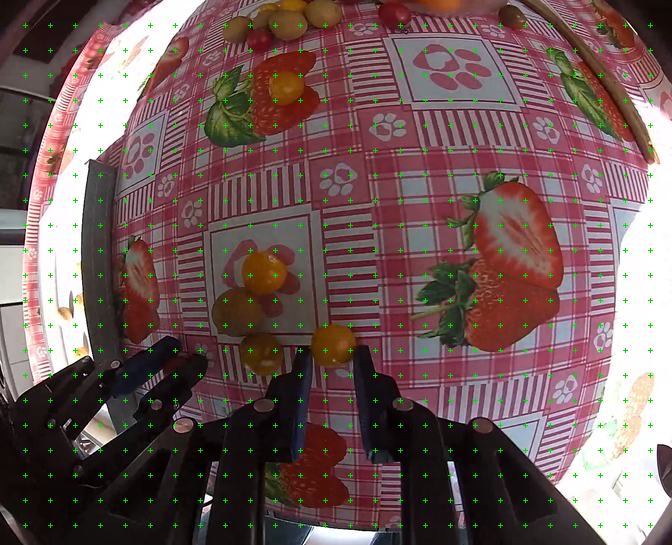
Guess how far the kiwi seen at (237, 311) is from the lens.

12.2 centimetres

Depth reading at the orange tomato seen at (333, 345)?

11.4 centimetres

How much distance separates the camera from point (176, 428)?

5.9 centimetres

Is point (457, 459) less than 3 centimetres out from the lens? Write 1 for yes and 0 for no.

0

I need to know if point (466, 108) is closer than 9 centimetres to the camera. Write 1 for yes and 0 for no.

0

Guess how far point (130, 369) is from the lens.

11.8 centimetres

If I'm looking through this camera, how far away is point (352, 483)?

12.7 centimetres

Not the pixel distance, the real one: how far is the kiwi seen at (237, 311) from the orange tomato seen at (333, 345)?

4.9 centimetres

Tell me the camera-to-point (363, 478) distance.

12.5 centimetres

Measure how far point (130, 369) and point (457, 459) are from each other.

17.2 centimetres

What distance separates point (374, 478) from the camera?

12.4 centimetres

